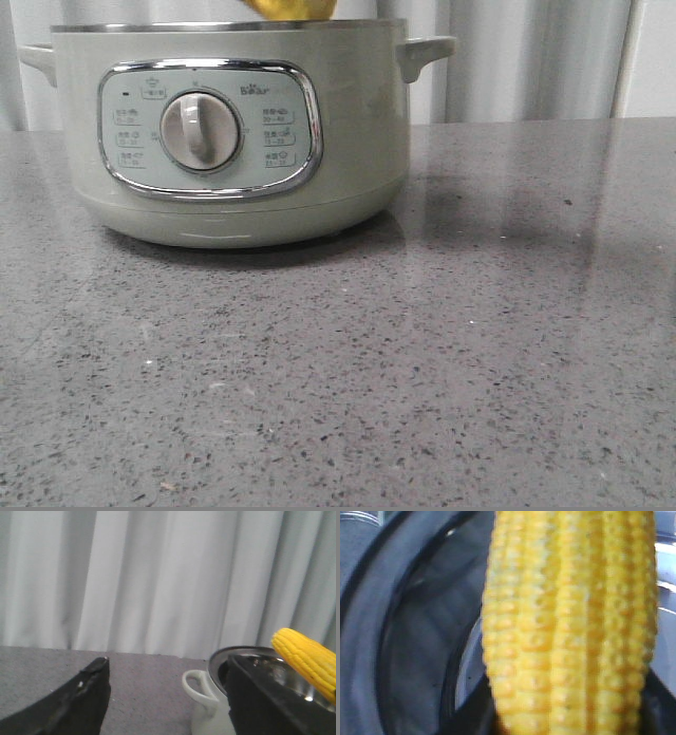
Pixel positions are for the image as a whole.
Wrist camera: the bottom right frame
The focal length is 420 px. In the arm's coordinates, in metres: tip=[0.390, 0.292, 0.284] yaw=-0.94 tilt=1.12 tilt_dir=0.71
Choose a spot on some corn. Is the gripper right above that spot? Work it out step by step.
Corn: pixel (571, 595)
Where the gripper would land: (557, 691)
Error right in the picture ≈ 0.010 m
Error up in the picture ≈ -0.002 m
Picture right, in the arm's axes = (cos(yaw), sin(yaw)) = (cos(-0.94), sin(-0.94)) = (0.590, -0.808)
Picture up, in the arm's axes = (-sin(yaw), cos(yaw)) = (0.808, 0.590)
Move = error right · picture right + error up · picture up = 0.010 · (0.590, -0.808) + (-0.002) · (0.808, 0.590) = (0.004, -0.009) m
Goal = tip + move = (0.390, 0.292) + (0.004, -0.009) = (0.394, 0.283) m
Length of the move = √(0.004² + (-0.009)²) = 0.010 m
Lined up (within 0.02 m)? 0.010 < 0.02, so yes
